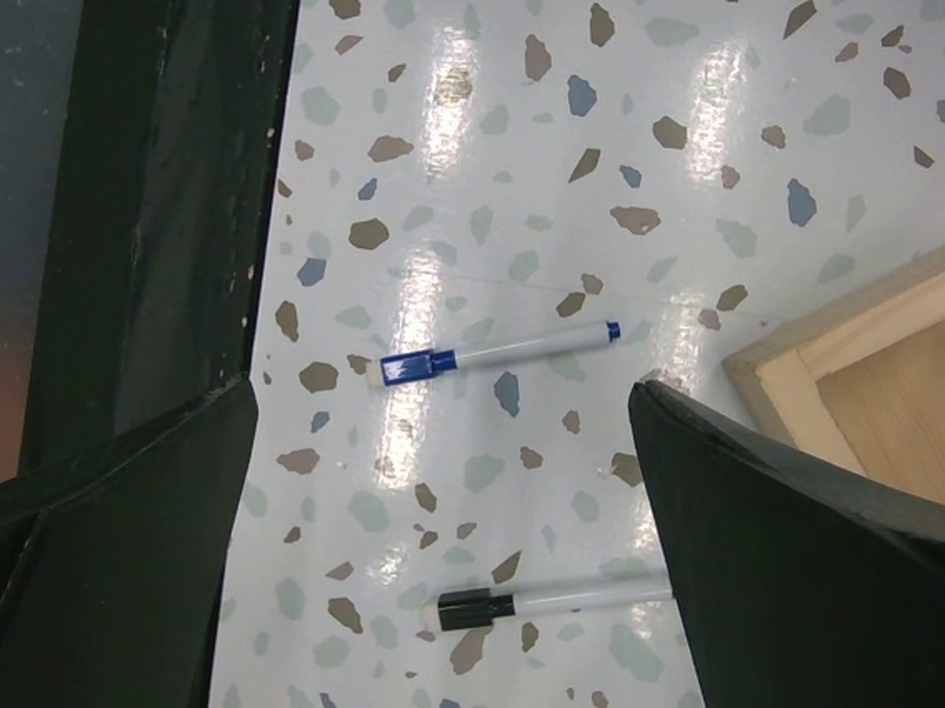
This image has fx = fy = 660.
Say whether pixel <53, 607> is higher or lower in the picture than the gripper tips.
Lower
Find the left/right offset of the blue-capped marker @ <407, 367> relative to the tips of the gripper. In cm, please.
Left: 1.5 cm
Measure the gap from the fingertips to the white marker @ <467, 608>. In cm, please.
Approximately 17.2 cm
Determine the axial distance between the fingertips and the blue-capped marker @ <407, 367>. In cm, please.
Approximately 8.8 cm
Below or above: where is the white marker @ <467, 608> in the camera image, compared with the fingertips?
Below
